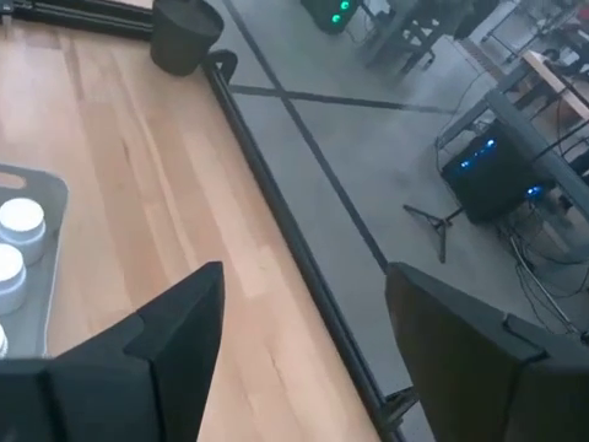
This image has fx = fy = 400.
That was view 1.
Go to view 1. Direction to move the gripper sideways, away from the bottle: right.
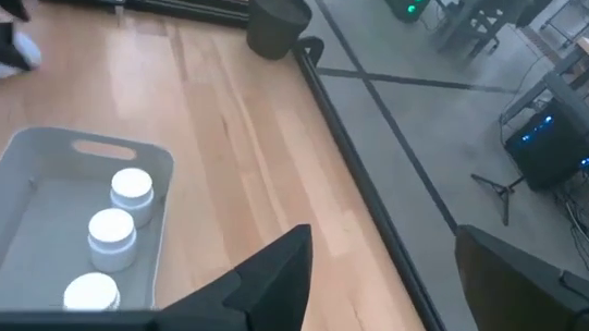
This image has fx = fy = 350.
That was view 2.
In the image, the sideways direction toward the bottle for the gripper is left.
